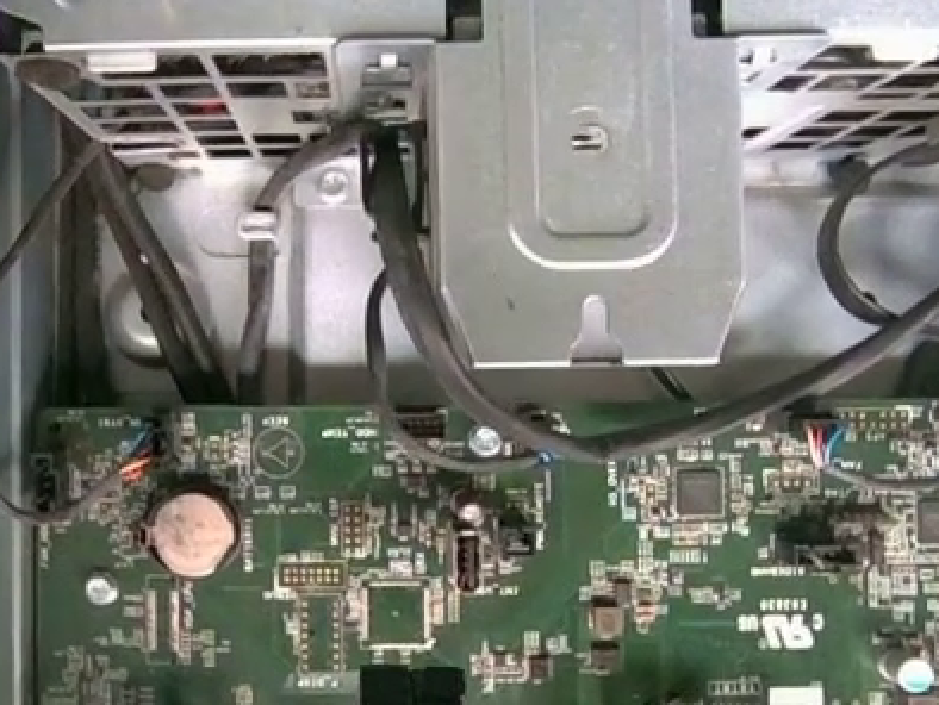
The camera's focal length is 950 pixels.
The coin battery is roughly 2 centimeters across.
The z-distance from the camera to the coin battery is 23 centimeters.
